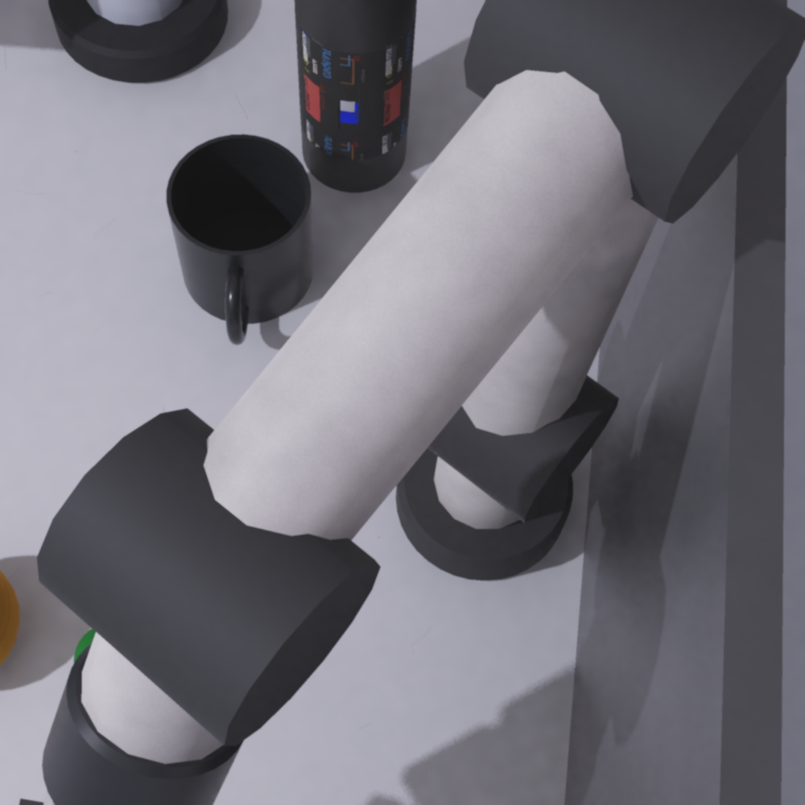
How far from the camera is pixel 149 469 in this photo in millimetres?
437

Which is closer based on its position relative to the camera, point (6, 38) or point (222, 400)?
point (222, 400)

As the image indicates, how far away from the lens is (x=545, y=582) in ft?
2.625

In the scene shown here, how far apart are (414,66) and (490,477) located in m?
0.421

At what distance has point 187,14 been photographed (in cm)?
93.4

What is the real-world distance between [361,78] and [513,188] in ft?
1.303

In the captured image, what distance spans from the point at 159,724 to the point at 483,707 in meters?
0.336

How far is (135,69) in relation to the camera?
93.1 centimetres

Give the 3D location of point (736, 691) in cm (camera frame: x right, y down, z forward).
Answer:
(11.2, 9.7, 42.8)

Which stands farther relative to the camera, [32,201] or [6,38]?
[6,38]

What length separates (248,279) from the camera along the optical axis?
81.5cm

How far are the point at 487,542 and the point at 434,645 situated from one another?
7.1cm

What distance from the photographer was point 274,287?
83.4cm

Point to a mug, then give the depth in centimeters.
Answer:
(242, 215), 90.0 centimeters

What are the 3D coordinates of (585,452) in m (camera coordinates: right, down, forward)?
(0.103, 0.028, 0.714)

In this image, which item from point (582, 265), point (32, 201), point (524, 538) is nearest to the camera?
point (582, 265)

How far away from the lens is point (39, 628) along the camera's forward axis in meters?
0.775

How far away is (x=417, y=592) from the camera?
0.794 metres
